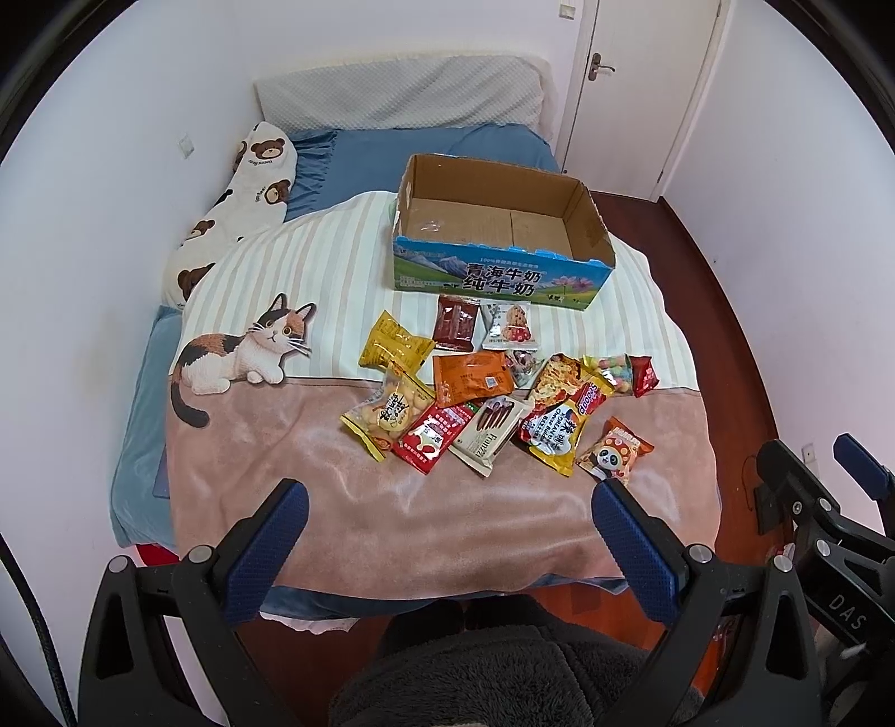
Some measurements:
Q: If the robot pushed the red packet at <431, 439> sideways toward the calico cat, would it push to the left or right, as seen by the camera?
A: Left.
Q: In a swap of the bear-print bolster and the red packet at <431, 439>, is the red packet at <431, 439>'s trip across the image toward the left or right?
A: Left.
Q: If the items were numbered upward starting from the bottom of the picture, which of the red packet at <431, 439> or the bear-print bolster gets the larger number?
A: The bear-print bolster.
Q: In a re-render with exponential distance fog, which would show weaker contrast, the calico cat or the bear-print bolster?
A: The bear-print bolster.
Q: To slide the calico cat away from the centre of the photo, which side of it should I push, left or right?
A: Right.
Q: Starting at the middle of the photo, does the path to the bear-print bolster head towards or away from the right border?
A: Away from.
